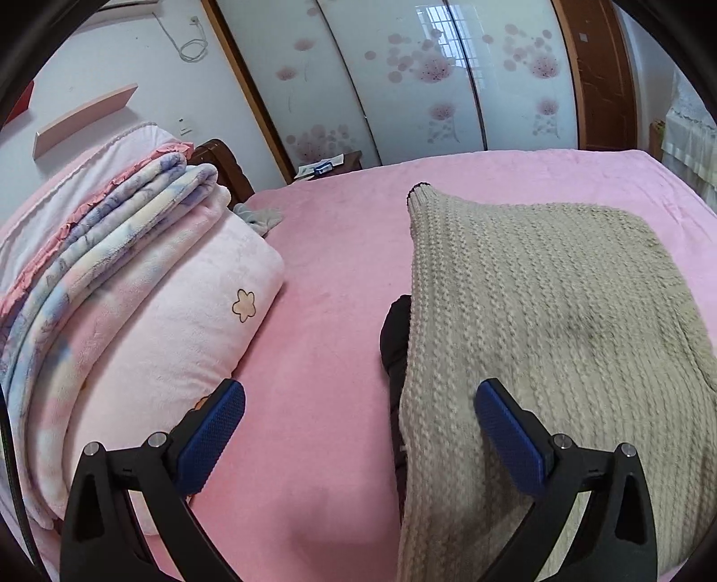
pink bed pixel	(332,251)
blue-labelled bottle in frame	false
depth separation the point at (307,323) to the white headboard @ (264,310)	not in frame
